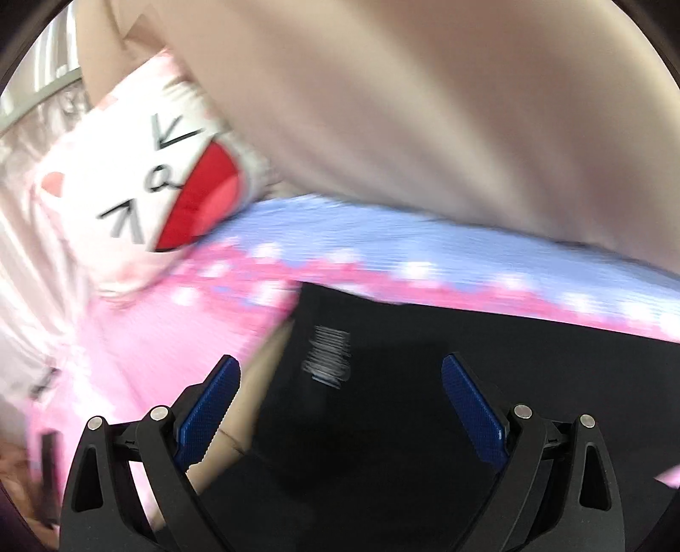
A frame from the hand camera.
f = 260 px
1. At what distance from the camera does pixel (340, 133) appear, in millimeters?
247mm.
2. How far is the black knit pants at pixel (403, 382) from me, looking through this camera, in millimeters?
160mm.
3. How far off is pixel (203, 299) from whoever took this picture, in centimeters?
27cm.
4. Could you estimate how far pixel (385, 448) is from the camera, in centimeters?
14cm.
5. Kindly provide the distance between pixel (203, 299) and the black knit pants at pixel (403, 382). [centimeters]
23cm.
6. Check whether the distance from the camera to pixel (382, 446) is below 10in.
Yes.
